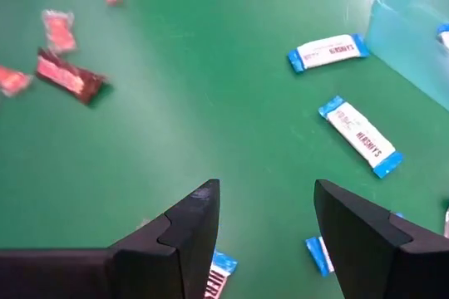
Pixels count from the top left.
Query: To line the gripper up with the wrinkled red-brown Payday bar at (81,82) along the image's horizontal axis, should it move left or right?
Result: Left
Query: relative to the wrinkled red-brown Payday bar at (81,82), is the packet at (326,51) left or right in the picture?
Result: Right
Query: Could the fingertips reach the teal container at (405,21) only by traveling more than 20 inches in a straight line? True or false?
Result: False
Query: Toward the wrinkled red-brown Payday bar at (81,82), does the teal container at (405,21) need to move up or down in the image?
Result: Down
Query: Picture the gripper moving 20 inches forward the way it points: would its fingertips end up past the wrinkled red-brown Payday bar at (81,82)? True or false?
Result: True
